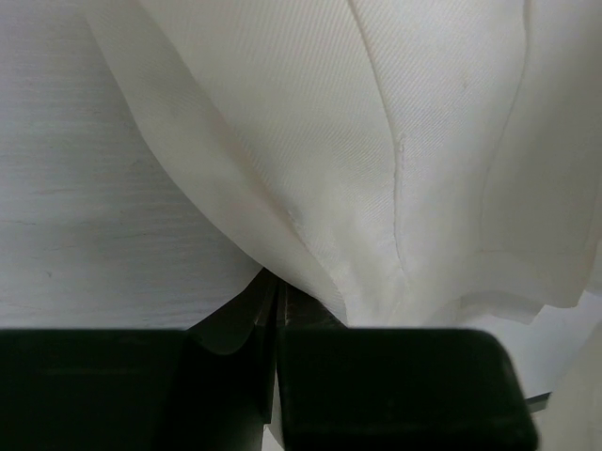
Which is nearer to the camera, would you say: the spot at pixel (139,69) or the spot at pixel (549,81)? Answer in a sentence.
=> Of the spot at pixel (139,69) and the spot at pixel (549,81), nearest the camera position is the spot at pixel (139,69).
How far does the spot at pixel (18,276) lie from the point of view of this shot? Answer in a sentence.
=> The camera's distance to the spot at pixel (18,276) comes out to 119 mm.
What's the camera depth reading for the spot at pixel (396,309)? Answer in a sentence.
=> The distance between the lens and the spot at pixel (396,309) is 178 mm.
